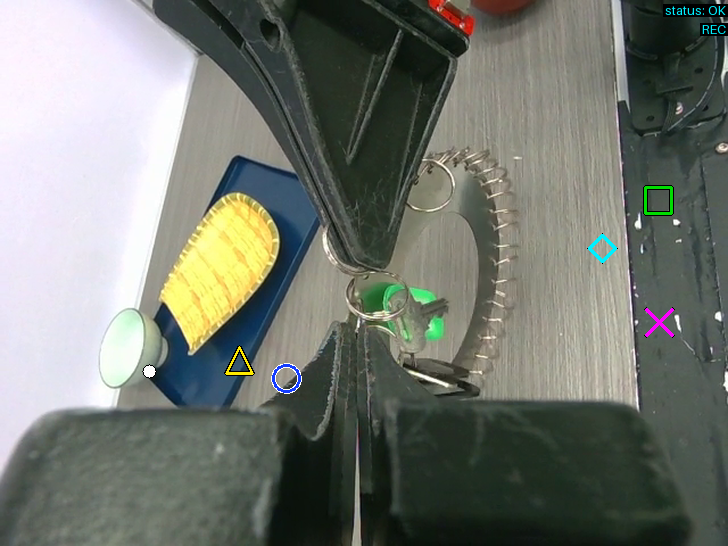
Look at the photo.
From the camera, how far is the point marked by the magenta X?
37.0 centimeters

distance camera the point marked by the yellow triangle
58.9 centimeters

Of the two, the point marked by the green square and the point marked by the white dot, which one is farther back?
the point marked by the white dot

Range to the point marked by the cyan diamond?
40.9 centimeters

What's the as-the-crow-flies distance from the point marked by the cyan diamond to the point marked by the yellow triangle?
44.6 centimeters

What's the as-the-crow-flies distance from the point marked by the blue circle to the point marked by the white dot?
22.6 centimeters

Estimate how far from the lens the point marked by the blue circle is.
54.4 centimeters

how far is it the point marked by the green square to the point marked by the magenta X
11.1 centimeters

